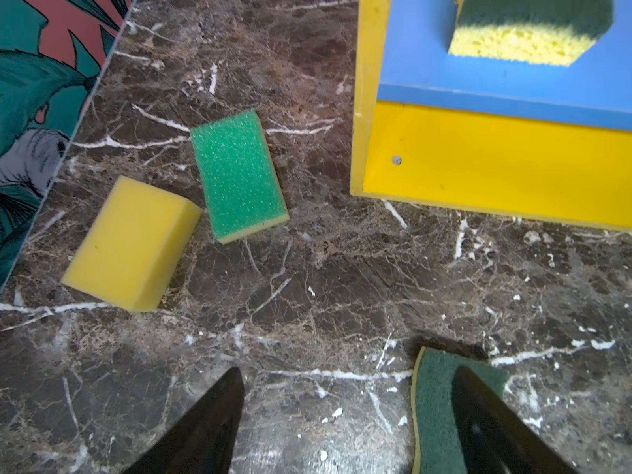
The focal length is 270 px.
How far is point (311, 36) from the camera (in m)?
0.330
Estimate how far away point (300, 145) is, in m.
0.291
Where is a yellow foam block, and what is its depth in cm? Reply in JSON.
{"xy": [122, 267], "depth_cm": 22.6}
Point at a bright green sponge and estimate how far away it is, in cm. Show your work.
Location: (238, 175)
Opposite edges: (219, 121), (253, 232)
Apparent size = sqrt((253 - 219)**2 + (232 - 121)**2) = 116 px
Real size ~ 11.6 cm
Depth = focal length * real size / apparent size = 270 * 11.6 / 116 = 27.0 cm
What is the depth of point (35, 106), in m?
0.305
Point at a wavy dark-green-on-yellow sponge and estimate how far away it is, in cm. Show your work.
Location: (538, 32)
Opposite edges: (454, 32), (605, 32)
Apparent size = 605 - 454 = 151 px
Real size ~ 6.7 cm
Depth = focal length * real size / apparent size = 270 * 6.7 / 151 = 12.0 cm
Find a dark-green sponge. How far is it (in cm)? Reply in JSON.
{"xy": [438, 443], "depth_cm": 19.8}
